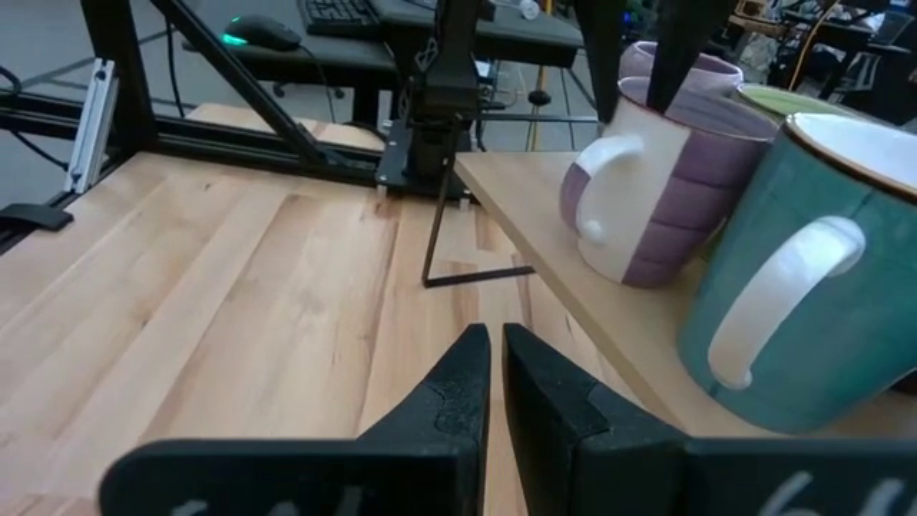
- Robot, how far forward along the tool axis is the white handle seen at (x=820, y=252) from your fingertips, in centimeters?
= 4.3
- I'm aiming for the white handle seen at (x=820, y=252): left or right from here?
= right
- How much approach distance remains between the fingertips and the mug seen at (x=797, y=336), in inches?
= 2.4
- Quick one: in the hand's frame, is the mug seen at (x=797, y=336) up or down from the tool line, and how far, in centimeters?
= 3.5 down
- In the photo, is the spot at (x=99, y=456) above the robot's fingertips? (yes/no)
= no
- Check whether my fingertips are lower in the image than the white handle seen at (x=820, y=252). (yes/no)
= yes
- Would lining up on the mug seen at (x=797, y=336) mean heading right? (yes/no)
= yes
